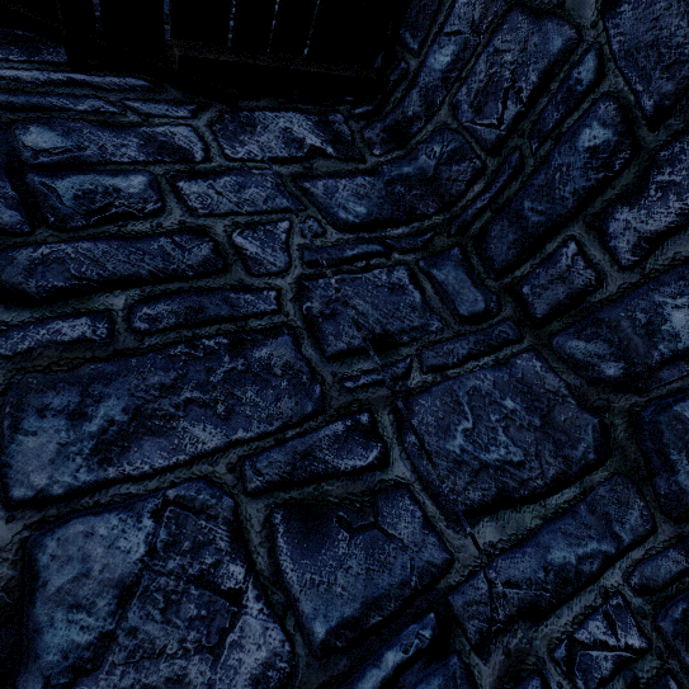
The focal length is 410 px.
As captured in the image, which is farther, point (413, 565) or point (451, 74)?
point (451, 74)

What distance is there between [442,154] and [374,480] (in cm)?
236

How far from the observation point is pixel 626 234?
2.14 meters

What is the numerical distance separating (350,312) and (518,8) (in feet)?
6.47

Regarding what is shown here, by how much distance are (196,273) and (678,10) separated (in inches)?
97.1

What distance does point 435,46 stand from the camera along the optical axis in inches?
113

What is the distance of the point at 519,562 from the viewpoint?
6.08 ft

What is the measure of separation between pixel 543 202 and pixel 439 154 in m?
0.89

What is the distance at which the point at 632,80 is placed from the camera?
1977 millimetres

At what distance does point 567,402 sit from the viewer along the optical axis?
240 cm

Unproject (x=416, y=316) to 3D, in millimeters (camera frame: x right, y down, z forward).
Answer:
(436, -165, 2445)

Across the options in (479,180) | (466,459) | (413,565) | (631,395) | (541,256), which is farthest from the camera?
(479,180)

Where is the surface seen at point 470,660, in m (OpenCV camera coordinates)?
(0.50, 1.25, 1.57)

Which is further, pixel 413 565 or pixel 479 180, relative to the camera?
pixel 479 180

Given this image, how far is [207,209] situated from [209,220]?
0.08 metres

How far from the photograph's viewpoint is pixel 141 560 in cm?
138

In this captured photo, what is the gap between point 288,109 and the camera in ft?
10.1

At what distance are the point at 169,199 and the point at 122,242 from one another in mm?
401

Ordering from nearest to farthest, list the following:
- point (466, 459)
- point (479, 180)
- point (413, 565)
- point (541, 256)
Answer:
point (413, 565) < point (466, 459) < point (541, 256) < point (479, 180)

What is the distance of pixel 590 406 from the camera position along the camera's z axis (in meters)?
2.38

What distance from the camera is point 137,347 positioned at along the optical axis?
1.77 m

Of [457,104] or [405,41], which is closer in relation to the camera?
[457,104]

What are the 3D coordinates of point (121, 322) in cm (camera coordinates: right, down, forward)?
(-98, -9, 180)
